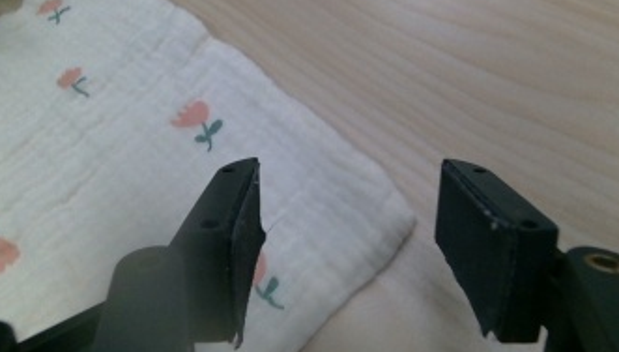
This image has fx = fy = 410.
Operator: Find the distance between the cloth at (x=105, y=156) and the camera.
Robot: 18.2 cm
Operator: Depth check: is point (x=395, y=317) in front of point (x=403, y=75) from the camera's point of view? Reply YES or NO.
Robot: YES
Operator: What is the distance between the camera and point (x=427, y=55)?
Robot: 17.2 cm
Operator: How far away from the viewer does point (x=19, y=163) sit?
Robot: 19.0 cm
